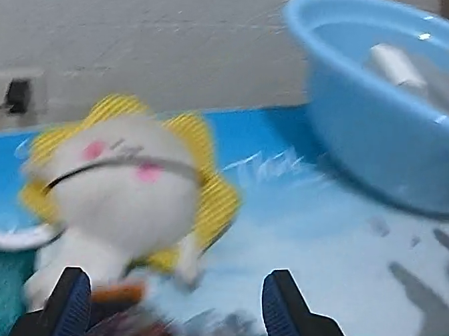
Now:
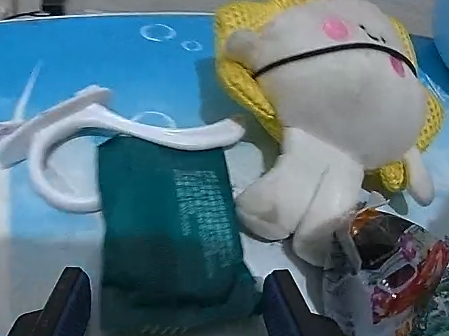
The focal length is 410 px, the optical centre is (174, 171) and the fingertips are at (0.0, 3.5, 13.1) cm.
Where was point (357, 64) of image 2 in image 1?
[98, 179]
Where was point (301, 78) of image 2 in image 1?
[64, 194]
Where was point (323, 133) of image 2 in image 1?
[89, 233]
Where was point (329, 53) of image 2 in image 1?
[81, 172]
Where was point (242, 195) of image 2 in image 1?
[27, 282]
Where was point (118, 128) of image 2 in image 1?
out of view
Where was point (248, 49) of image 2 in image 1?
[34, 174]
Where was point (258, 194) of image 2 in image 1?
[34, 281]
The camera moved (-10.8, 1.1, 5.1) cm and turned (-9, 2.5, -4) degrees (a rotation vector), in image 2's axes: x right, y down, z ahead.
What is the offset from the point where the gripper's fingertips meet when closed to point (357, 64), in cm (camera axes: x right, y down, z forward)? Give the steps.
Same point in image 1: (98, 179)
Lens distortion: noticeable, but triangulation still works here
Corrected for the turn = (98, 179) rotated by (9, -2.5, 4) degrees = (80, 108)
Parallax in x = 80 - 357 = -277 px
Pixels from centre = 80 - 174 = -94 px
Depth = (focal length * move right - pixels from centre * move ahead) / parallax = (410 * (-10.8) - (-94) * 5.1) / (-277) = (-4428 - (-479.4)) / (-277) = -3948.6 / (-277) = 14.3 cm
Right of the camera ~ 7.0 cm
Down from the camera ~ -4.1 cm
From the fingertips = (right, down, depth) - fingertips = (7.0, -4.1, 14.3) - (0.0, 3.5, 13.1) = (7.0, -7.6, 1.2) cm
Would the fingertips close on that exact spot? no
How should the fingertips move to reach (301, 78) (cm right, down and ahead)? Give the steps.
Same point in image 1: (64, 194)
Lens distortion: small
Corrected for the turn = (64, 194) rotated by (9, -2.5, 4) degrees = (45, 121)
Parallax in x = 45 - 301 = -256 px
Pixels from centre = 45 - 174 = -129 px
Depth = (focal length * move right - pixels from centre * move ahead) / parallax = (410 * (-10.8) - (-129) * 5.1) / (-256) = (-4428 - (-657.9)) / (-256) = -3770.1 / (-256) = 14.7 cm
Right of the camera ~ 4.8 cm
Down from the camera ~ -3.5 cm
From the fingertips = (right, down, depth) - fingertips = (4.8, -3.5, 14.7) - (0.0, 3.5, 13.1) = (4.8, -7.0, 1.6) cm
Would the fingertips close on that exact spot? no
